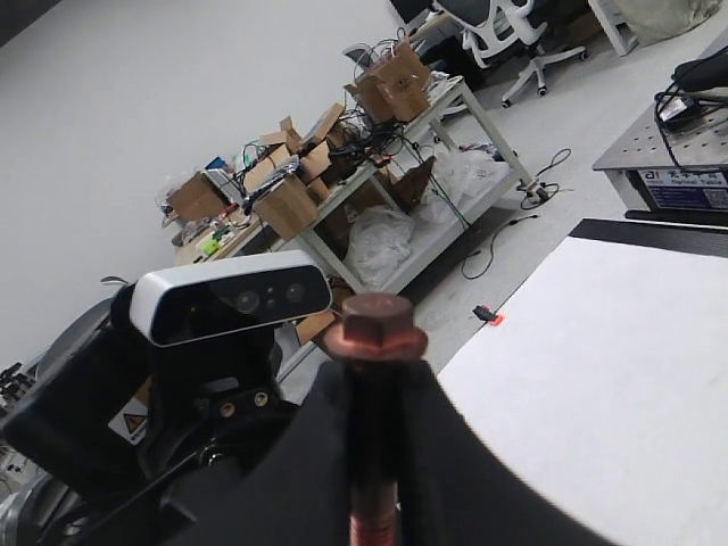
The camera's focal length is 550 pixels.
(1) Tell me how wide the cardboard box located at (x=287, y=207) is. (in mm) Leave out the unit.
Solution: 217
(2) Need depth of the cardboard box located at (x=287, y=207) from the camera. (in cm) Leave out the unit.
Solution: 242.7
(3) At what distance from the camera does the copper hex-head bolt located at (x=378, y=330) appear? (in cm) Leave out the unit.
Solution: 10.8
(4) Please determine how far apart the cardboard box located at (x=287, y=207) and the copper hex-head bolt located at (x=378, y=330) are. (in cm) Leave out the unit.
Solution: 235.5
